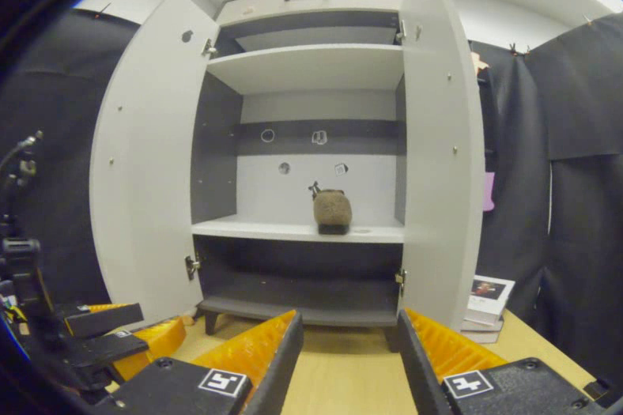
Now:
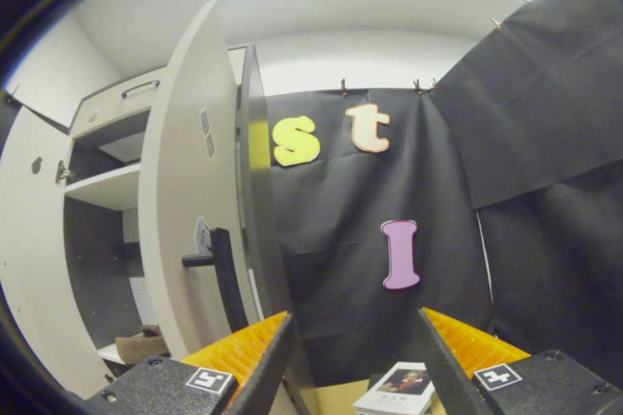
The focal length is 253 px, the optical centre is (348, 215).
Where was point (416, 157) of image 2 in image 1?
[508, 105]
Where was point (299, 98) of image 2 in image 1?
hidden
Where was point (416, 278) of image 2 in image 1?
[491, 205]
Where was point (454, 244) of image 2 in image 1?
[529, 185]
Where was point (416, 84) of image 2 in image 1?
[512, 46]
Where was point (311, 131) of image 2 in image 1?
hidden
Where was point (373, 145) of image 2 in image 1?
hidden
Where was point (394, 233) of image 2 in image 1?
hidden
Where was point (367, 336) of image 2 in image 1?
hidden
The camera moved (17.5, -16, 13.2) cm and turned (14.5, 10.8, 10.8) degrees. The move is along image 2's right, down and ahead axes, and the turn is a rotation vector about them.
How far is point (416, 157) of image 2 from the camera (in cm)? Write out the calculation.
In image 1: (508, 105)
Lens distortion: too large to triangulate
Depth by eye ~ 100.0 cm
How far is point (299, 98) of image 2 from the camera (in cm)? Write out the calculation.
In image 1: hidden, so can't triangulate
Depth by eye ~ 105.6 cm
